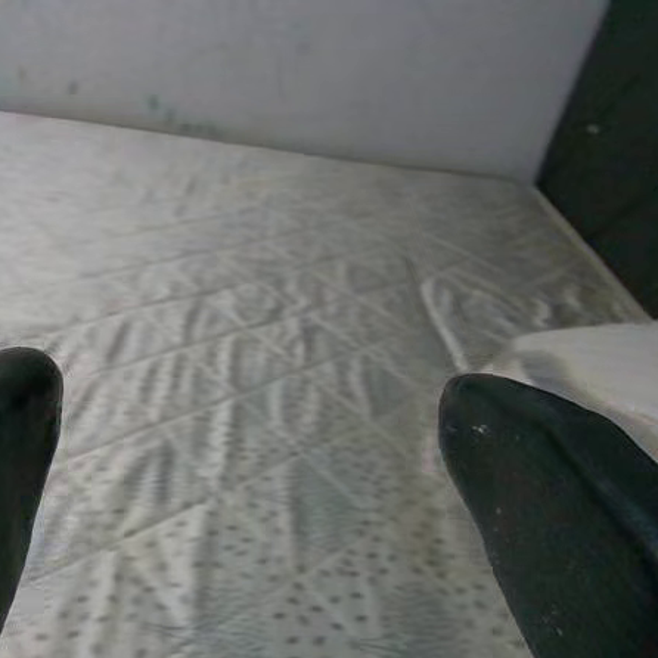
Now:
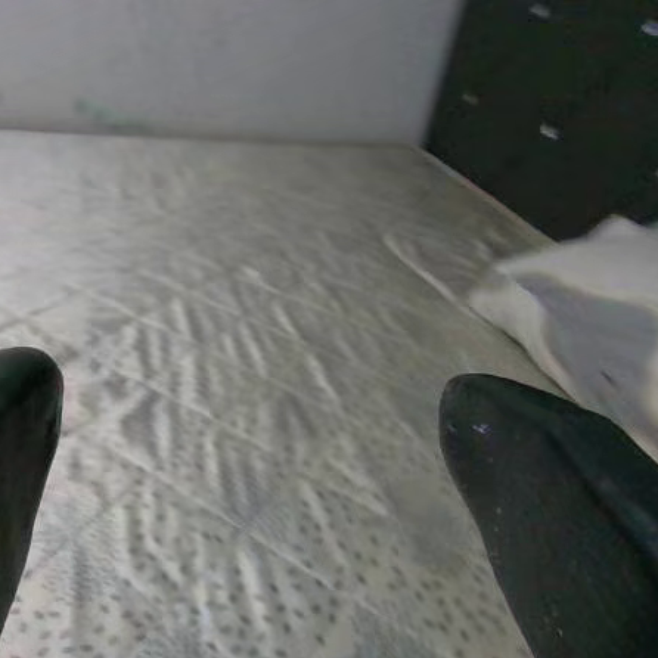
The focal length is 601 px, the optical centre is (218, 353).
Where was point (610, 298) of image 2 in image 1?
[617, 410]
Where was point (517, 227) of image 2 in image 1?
[611, 295]
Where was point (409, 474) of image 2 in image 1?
[250, 579]
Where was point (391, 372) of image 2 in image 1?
[317, 445]
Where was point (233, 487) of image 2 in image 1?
hidden
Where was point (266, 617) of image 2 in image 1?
out of view
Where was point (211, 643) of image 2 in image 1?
out of view
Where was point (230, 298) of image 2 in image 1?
[182, 323]
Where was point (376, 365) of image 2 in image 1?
[304, 432]
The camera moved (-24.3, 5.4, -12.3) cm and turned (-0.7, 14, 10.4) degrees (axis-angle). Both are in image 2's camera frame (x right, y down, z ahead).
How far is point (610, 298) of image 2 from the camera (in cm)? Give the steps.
Match in image 1: (617, 410)
Lens distortion: small
Corrected for the turn = (617, 410) rotated by (0.7, -14, -10.4) degrees = (435, 344)
Disparity in x = 435 − 610 = -175 px
Pixels from centre = 435 − 218 = 217 px
Depth = (focal length × move right − pixels from centre × move ahead) / disparity = (601 × (-24.3) − 217 × (-12.3)) / (-175) = (-14604.3 − (-2669.1)) / (-175) = -11935.2 / (-175) = 68.2 cm
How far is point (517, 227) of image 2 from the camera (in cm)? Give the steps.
Match in image 1: (611, 295)
Lens distortion: small
Corrected for the turn = (611, 295) rotated by (0.7, -14, -10.4) degrees = (413, 245)
Disparity in x = 413 − 517 = -104 px
Pixels from centre = 413 − 218 = 195 px
Depth = (focal length × move right − pixels from centre × move ahead) / disparity = (601 × (-24.3) − 195 × (-12.3)) / (-104) = (-14604.3 − (-2398.5)) / (-104) = -12205.8 / (-104) = 117.4 cm
